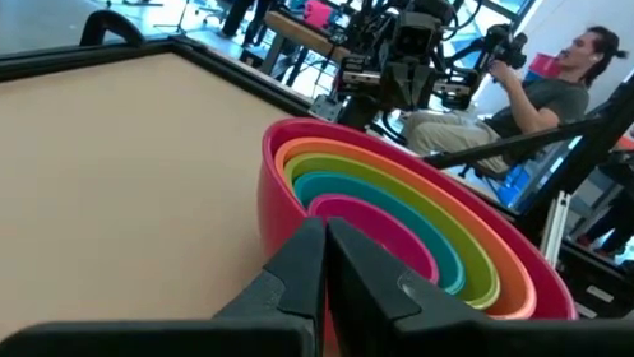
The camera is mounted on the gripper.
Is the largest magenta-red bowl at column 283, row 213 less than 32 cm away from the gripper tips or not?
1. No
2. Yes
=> 2.
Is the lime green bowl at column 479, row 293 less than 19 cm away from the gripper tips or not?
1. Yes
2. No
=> 2.
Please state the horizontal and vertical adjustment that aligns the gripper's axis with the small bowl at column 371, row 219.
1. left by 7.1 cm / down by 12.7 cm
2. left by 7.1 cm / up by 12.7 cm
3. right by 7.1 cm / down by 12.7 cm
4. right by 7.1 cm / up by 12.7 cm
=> 3.
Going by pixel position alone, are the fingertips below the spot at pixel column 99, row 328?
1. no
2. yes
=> 1.
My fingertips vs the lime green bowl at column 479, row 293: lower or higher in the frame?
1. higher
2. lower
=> 1.
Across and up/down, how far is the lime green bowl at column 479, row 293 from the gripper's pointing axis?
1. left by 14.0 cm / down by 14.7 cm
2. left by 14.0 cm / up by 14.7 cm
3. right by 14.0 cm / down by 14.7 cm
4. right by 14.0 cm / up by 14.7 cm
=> 3.
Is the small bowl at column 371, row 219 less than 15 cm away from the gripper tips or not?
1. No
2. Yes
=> 1.
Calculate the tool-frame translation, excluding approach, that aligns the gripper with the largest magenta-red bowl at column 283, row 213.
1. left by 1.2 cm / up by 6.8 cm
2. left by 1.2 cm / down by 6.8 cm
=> 2.
